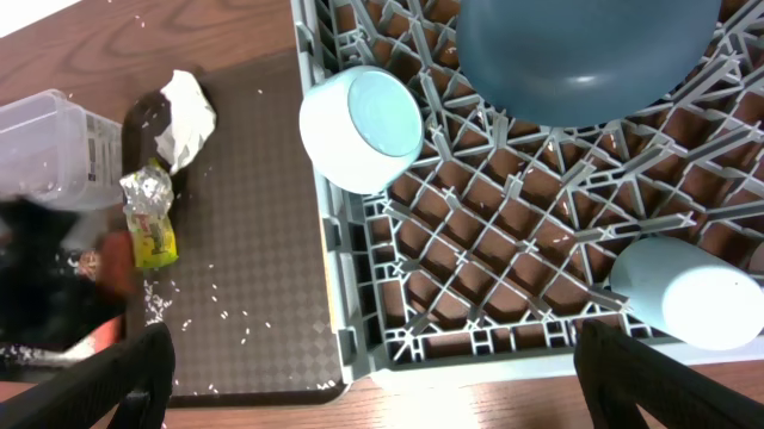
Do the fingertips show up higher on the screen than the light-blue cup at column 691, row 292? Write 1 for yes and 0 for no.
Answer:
0
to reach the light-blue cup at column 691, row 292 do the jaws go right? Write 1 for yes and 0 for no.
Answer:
1
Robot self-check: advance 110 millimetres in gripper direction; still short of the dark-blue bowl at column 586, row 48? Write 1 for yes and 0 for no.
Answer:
1
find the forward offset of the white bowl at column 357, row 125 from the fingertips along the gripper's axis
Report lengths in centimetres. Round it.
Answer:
25 centimetres
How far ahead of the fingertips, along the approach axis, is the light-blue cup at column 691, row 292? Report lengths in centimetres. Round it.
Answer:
13 centimetres
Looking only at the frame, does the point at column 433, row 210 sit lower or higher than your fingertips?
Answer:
higher
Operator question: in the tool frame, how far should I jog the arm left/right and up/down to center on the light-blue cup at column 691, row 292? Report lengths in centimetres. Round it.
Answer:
right 20 centimetres, then down 8 centimetres
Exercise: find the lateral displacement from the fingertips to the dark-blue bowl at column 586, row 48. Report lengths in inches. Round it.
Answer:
right 6 inches
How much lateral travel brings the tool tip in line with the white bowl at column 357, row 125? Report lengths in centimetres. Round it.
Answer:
left 2 centimetres
